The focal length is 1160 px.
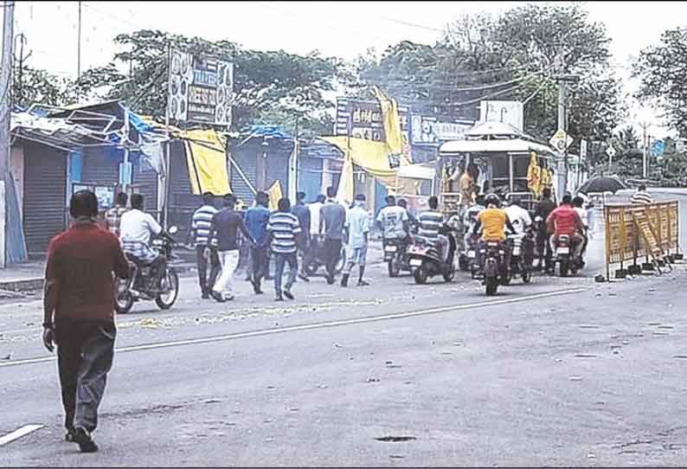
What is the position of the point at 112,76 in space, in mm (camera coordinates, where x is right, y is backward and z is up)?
(-8326, -41812, 5702)

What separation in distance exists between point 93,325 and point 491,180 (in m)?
19.7

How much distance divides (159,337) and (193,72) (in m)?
13.7

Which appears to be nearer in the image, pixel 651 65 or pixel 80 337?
pixel 80 337

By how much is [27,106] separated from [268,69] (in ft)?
54.2

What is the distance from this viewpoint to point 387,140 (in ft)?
119

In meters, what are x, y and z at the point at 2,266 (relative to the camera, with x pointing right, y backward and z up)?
(-7.11, -24.11, -0.68)

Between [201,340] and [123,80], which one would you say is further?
[123,80]

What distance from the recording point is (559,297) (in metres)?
19.7

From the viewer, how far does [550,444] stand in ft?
26.8

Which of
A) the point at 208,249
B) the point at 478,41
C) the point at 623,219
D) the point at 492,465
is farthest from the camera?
the point at 478,41

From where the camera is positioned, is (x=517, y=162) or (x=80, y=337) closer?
(x=80, y=337)

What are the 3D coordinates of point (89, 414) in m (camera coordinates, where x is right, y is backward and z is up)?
(-1.72, -7.85, -1.22)

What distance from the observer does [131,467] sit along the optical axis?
289 inches

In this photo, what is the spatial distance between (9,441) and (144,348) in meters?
5.21

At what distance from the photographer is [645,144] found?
4325cm

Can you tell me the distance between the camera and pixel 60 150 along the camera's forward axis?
92.4ft

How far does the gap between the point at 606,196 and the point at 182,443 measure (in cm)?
3286

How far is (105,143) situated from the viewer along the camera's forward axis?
89.7 feet

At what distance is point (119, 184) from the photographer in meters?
29.7

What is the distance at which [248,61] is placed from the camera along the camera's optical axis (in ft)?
150

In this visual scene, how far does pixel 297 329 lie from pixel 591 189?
2002 centimetres

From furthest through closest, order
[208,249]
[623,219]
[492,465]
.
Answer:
[623,219] > [208,249] > [492,465]
